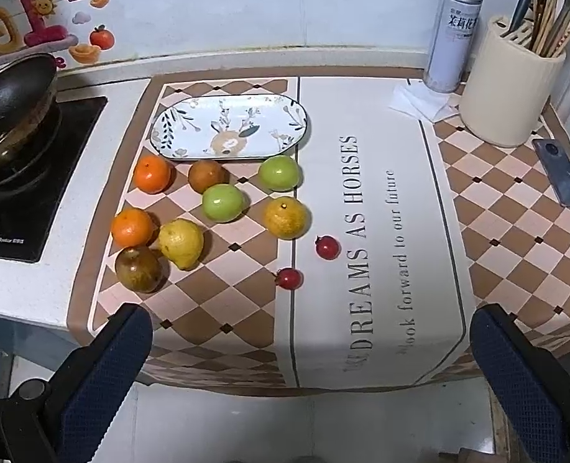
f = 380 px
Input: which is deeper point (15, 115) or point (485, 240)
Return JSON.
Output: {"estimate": "point (15, 115)"}
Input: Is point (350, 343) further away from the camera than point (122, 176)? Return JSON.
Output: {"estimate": false}
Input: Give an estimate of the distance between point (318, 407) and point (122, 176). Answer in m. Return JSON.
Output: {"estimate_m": 0.889}
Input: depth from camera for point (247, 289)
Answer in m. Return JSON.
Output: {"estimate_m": 0.507}
